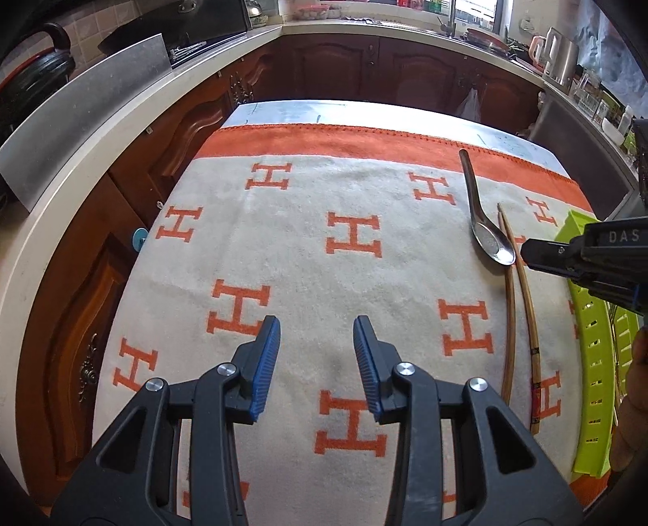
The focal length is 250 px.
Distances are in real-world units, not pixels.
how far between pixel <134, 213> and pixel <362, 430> ~37.3 centimetres
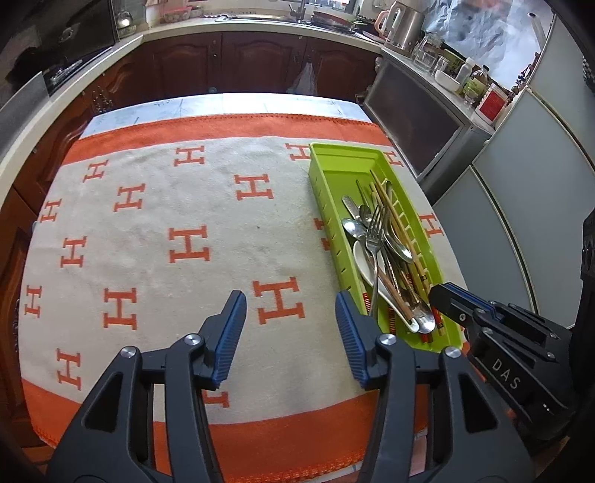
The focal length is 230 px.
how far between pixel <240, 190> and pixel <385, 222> ~19.2 centimetres
